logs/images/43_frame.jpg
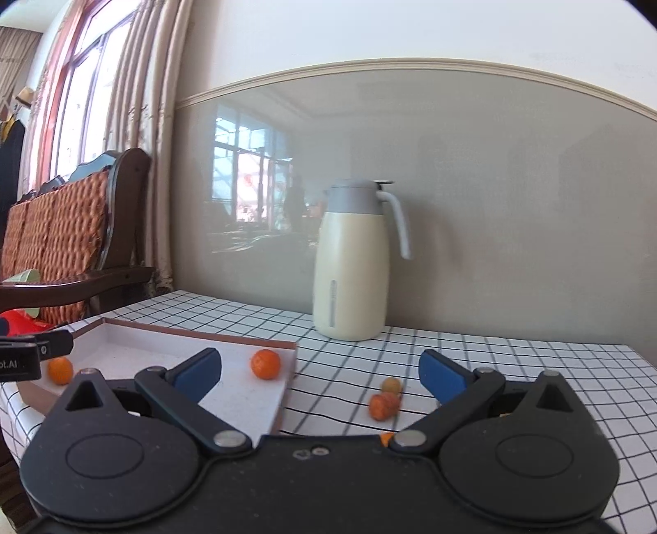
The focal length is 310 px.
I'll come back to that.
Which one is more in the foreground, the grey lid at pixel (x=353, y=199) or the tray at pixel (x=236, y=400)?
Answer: The tray is closer.
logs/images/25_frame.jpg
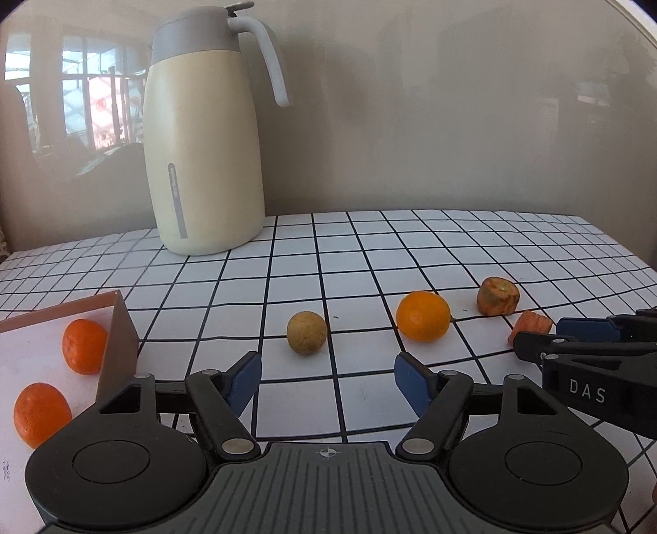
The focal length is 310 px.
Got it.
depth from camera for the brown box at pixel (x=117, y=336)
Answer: Looks like 15.3 centimeters.
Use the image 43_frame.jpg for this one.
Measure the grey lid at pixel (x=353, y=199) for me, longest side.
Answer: Around 8.4 centimeters, longest side.
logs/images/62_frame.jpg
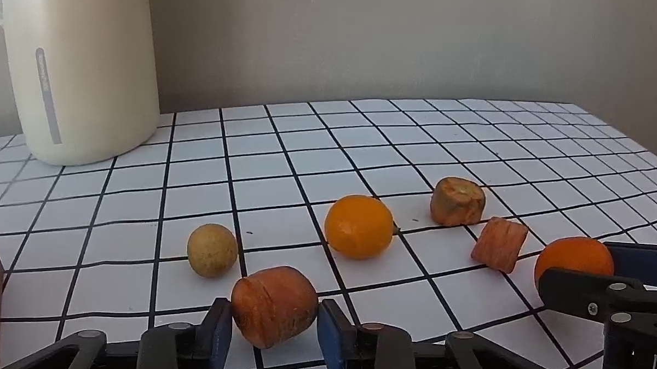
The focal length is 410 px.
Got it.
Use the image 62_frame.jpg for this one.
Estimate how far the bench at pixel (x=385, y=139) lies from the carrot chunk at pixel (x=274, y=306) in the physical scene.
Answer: About 24.8 centimeters, straight-line.
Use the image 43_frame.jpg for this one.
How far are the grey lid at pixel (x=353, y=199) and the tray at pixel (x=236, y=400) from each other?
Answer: Close to 34.5 centimeters.
